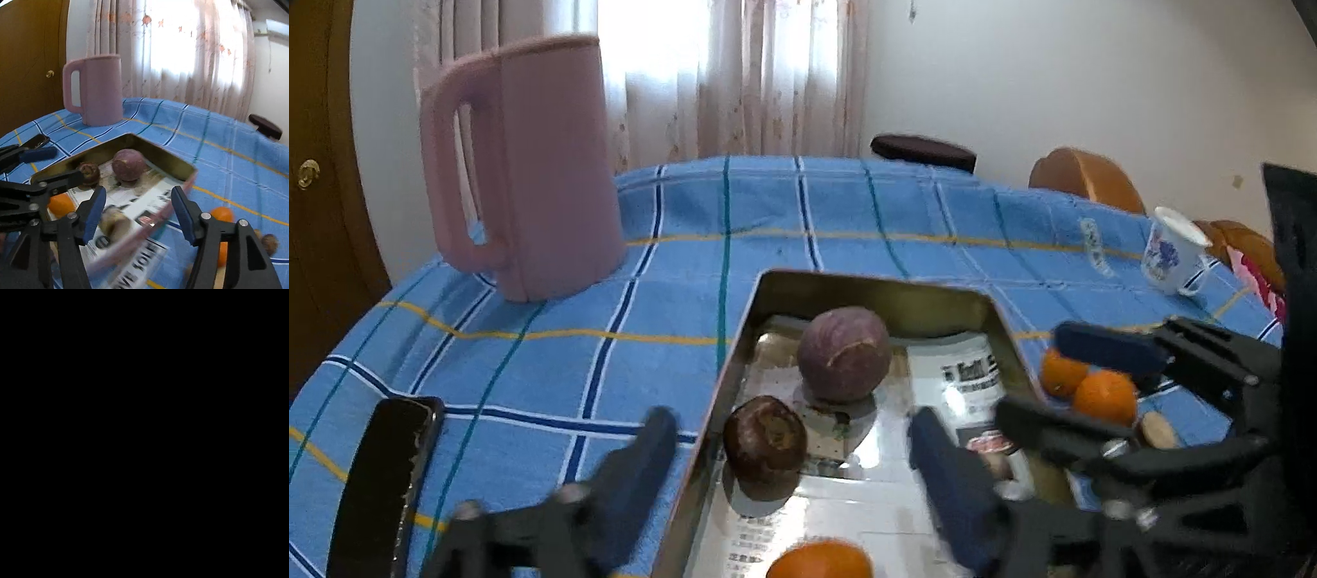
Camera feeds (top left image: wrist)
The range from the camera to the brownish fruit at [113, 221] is 11.9 centimeters.
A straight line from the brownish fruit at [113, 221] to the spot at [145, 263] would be 6.2 centimeters long.
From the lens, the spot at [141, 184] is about 20.9 centimeters away.
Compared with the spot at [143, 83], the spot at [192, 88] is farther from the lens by 25.4 centimeters.
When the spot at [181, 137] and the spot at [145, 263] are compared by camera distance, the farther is the spot at [181, 137].
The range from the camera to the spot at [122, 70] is 91.4 centimeters.
